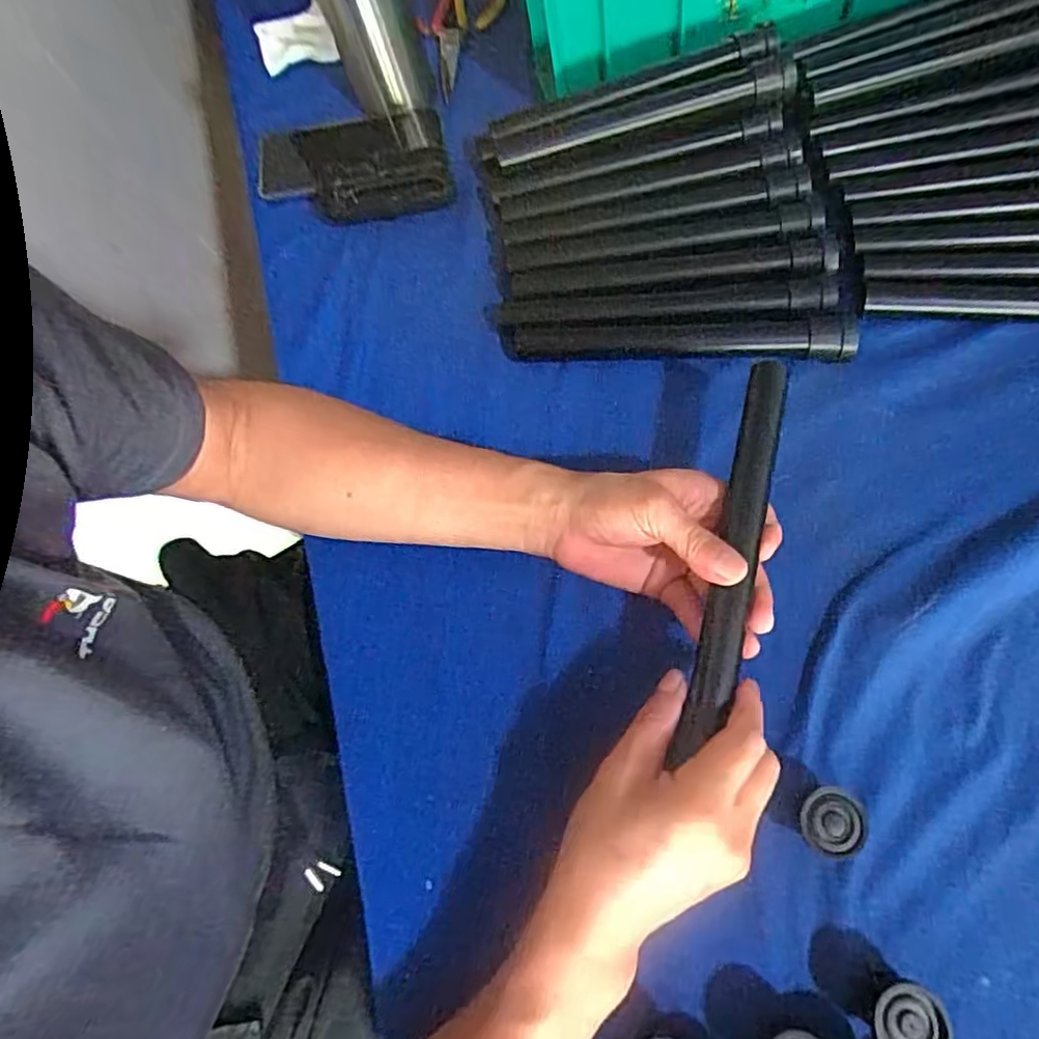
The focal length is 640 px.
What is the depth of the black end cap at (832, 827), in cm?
35.5
